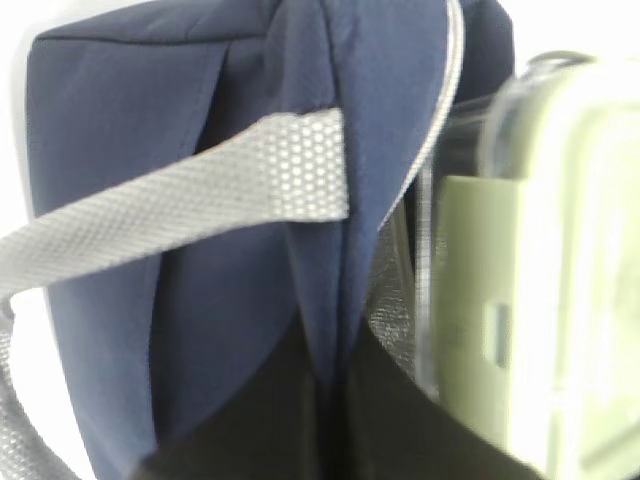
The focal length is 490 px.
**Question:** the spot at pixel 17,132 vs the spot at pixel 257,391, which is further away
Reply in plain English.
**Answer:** When the spot at pixel 17,132 and the spot at pixel 257,391 are compared by camera distance, the farther is the spot at pixel 17,132.

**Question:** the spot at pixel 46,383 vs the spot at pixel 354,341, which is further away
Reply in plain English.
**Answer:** When the spot at pixel 46,383 and the spot at pixel 354,341 are compared by camera distance, the farther is the spot at pixel 46,383.

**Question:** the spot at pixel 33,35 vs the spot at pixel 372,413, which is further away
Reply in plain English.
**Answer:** When the spot at pixel 33,35 and the spot at pixel 372,413 are compared by camera distance, the farther is the spot at pixel 33,35.

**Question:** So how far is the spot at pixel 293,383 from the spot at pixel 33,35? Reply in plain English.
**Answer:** In the real scene, the spot at pixel 293,383 and the spot at pixel 33,35 are separated by 25.9 cm, point to point.

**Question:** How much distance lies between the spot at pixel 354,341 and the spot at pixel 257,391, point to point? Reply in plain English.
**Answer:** The segment joining the spot at pixel 354,341 and the spot at pixel 257,391 has a length of 2.4 cm.

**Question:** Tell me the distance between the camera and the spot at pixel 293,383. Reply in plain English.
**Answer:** Looking through the camera, the spot at pixel 293,383 is about 8.1 cm away.

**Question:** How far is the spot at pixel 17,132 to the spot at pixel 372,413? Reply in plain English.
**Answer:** The distance of the spot at pixel 17,132 from the spot at pixel 372,413 is about 25.5 cm.

